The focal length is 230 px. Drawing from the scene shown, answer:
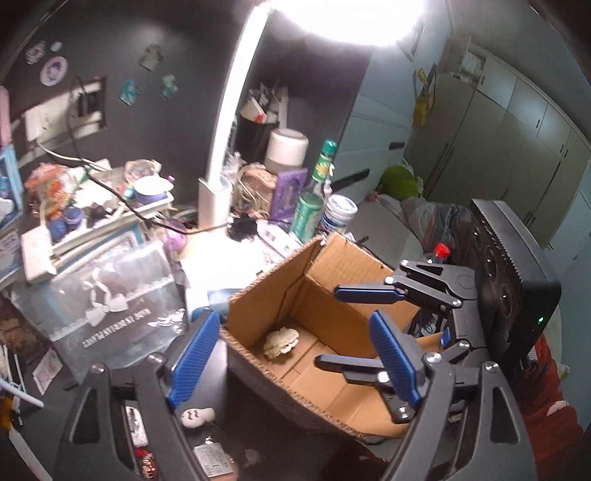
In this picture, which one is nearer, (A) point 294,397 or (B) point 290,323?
(A) point 294,397

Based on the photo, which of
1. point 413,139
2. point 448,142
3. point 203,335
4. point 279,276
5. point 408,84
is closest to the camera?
point 203,335

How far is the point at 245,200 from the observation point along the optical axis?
19.88 inches

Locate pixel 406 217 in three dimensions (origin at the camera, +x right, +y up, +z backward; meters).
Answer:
(0.623, 0.183, -1.137)

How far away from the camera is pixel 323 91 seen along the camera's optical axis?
423 mm

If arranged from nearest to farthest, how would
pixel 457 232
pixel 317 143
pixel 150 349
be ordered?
pixel 150 349, pixel 317 143, pixel 457 232

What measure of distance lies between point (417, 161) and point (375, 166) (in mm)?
1529

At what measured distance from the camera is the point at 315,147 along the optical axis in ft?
1.668

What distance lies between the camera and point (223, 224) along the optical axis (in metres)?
0.424

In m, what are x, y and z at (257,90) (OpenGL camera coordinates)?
(-0.089, 0.386, -0.442)

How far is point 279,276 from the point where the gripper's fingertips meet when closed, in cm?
10.1

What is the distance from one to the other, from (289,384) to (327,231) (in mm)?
367

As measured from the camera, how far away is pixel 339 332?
0.316m

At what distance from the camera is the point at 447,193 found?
209.6cm

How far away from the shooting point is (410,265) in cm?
19.3

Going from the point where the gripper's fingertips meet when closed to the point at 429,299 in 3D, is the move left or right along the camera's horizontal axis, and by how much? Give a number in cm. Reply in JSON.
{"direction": "right", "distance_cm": 11.0}

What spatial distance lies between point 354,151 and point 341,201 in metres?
0.415

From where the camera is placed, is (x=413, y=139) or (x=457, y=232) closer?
(x=457, y=232)

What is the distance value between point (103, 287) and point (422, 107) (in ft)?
8.148

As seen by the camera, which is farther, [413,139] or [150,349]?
[413,139]

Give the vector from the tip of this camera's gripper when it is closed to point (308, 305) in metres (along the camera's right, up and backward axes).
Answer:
(0.021, -0.047, -0.199)

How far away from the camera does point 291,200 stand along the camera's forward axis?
21.25 inches

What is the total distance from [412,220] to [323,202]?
896mm

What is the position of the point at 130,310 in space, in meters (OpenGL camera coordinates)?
(-0.231, -0.086, -0.252)

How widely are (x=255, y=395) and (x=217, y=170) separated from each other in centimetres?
36.3

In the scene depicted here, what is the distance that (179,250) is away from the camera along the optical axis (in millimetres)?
378

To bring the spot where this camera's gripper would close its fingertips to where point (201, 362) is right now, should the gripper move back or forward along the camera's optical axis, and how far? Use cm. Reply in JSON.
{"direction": "back", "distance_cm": 4.0}
